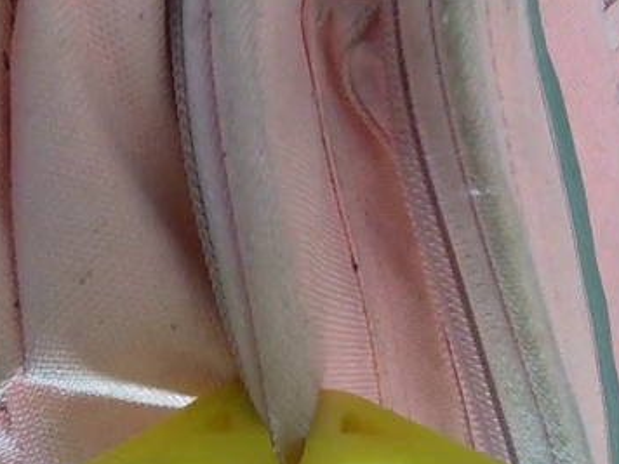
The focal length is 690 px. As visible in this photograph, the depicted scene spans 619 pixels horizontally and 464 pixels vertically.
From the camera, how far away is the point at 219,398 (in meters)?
0.086

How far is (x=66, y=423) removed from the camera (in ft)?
0.322

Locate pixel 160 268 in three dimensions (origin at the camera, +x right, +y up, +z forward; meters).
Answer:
(-0.019, -0.005, 0.089)

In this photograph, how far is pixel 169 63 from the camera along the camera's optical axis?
90 millimetres

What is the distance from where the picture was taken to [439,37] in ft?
0.345

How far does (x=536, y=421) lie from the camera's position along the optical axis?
0.368 ft

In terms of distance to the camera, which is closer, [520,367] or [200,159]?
[200,159]

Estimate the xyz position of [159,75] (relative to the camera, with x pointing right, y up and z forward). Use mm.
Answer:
(-20, 21, 90)

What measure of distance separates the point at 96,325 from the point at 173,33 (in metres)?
0.039

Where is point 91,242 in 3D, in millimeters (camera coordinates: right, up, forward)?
(-27, -1, 85)

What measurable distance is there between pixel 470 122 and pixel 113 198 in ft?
0.181

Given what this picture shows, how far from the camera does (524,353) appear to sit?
111 mm

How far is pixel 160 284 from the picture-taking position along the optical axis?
89mm

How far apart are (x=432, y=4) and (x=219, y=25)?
0.039 m

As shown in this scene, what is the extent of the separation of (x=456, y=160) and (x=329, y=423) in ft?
0.152

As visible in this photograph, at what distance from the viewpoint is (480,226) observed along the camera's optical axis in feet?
0.355

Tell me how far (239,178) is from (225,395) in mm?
27

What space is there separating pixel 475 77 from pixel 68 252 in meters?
0.065

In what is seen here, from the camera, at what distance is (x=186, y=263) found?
92mm
